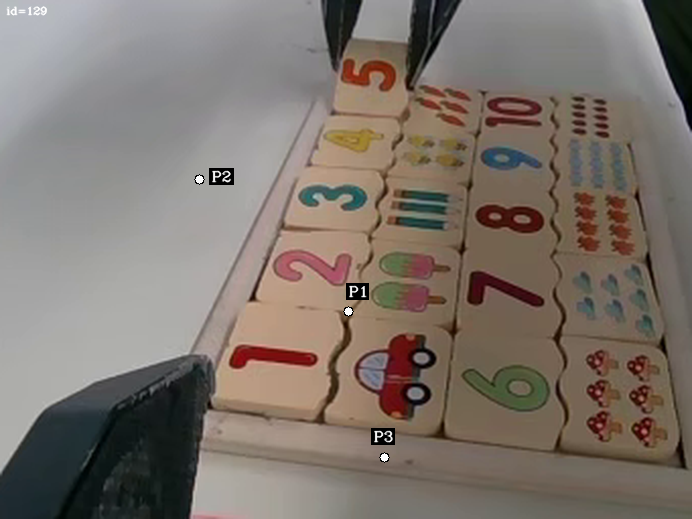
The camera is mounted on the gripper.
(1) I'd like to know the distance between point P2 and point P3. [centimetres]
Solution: 13.5 cm
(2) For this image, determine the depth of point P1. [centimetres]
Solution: 21.7 cm
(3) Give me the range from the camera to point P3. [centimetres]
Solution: 17.9 cm
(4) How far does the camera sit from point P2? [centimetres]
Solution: 27.8 cm
